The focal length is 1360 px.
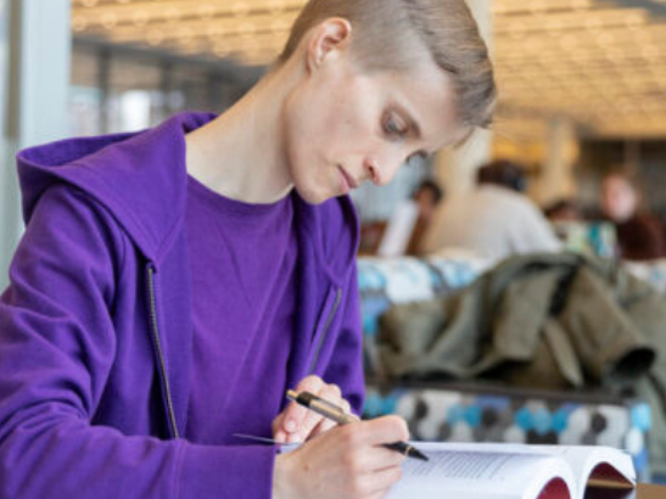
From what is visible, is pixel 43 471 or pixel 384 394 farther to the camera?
pixel 384 394

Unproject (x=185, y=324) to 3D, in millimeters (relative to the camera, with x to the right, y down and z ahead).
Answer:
(-159, 81, 1484)

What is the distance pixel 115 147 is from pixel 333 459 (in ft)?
1.61

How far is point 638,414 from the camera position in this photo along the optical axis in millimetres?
2652

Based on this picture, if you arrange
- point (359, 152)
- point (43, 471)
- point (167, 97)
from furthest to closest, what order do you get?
1. point (167, 97)
2. point (359, 152)
3. point (43, 471)

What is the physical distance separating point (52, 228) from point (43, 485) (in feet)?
0.92

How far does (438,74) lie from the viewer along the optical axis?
55.7 inches

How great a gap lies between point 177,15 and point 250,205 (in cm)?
1473

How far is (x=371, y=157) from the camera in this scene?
4.71ft

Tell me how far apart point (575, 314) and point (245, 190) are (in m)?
1.60

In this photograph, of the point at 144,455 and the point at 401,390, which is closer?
the point at 144,455

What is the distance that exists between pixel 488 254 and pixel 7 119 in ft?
9.50

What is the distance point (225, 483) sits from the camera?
118 centimetres

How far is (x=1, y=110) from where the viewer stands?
309 centimetres

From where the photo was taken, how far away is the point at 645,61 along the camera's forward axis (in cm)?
1921

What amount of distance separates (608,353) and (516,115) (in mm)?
23240

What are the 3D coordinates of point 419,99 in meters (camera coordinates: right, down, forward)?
(0.09, -0.16, 1.41)

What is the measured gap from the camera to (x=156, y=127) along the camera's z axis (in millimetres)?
1585

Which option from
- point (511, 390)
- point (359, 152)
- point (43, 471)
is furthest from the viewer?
point (511, 390)

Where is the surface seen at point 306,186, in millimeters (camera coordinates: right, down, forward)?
(-29, -68, 1492)

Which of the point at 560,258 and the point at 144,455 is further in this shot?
the point at 560,258

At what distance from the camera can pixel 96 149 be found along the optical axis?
1.59 meters

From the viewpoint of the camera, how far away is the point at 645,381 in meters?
3.10
